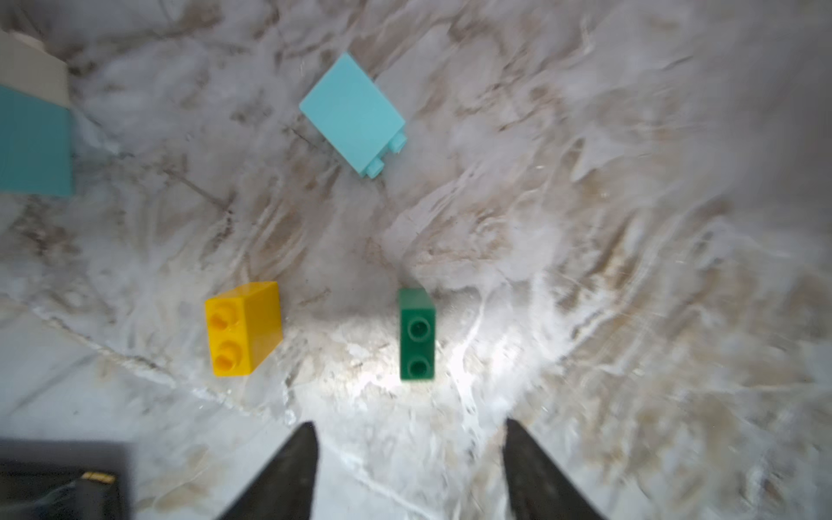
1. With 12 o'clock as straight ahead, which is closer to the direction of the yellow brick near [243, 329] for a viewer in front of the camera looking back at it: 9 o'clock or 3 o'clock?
3 o'clock
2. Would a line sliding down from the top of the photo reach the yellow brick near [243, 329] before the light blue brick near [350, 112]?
no
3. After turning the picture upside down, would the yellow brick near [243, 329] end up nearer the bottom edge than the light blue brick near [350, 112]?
no
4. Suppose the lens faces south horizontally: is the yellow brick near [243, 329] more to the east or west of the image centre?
east
